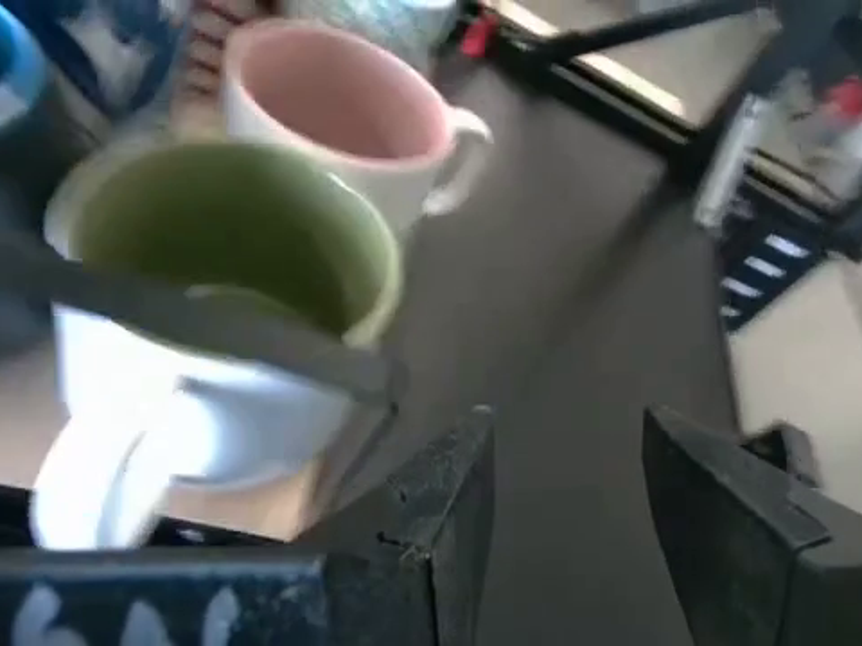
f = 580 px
Query: Along the direction of approach, how far does the olive mug near <227, 270> lie ahead of the tips?
Result: about 12.2 cm
Query: Side of the olive mug near <227, 270> with respect to the end effector: left or right?
Result: left
